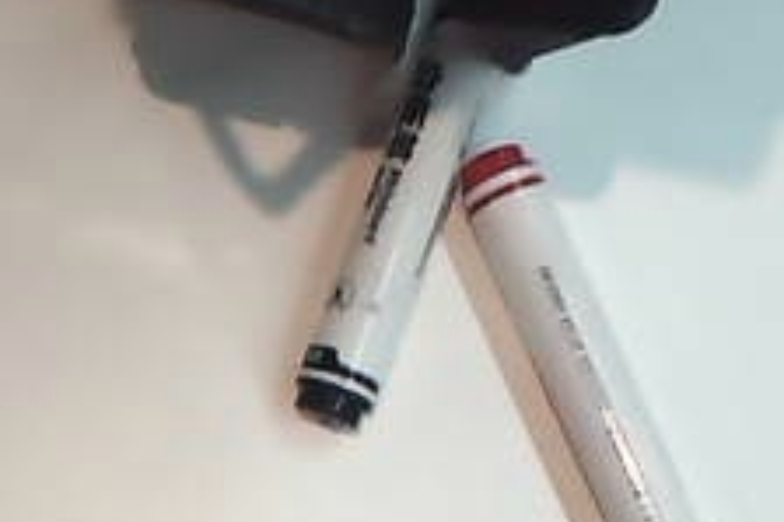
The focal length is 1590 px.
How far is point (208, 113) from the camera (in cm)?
31.6
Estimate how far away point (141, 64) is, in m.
0.318
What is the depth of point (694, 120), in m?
0.316
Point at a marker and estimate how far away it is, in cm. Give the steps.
Position in the image: (369, 313)
Edges: (322, 425), (466, 56)
Size in pixels = sqrt((466 - 322)**2 + (425 - 56)**2) = 396 px
Actual size ~ 7.7 cm
Depth = focal length * actual size / size in pixels = 1590 * 7.7 / 396 = 30.9 cm
